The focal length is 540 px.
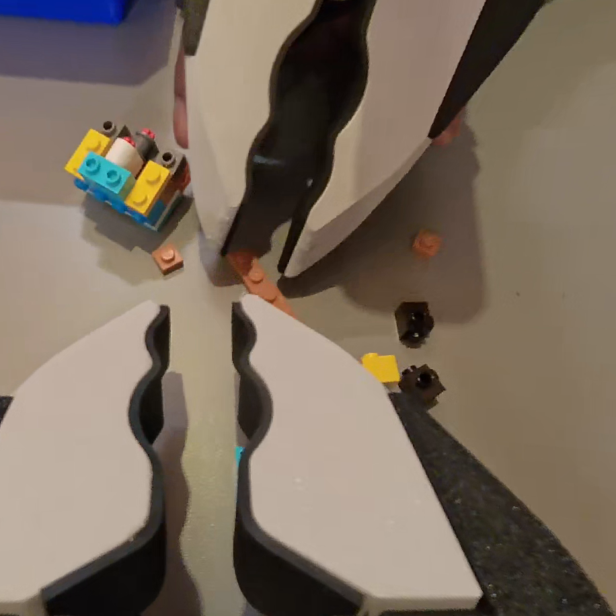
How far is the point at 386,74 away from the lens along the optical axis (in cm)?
15.5

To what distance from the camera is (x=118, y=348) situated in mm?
101

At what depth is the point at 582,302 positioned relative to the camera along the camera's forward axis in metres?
0.202

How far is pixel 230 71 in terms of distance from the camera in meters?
0.147

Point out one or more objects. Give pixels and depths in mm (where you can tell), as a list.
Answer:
- long brown plate [261, 282]
- partial lego build [128, 177]: 161 mm
- yellow brick [381, 366]

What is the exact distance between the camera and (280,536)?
0.069 m

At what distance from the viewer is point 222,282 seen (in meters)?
0.181
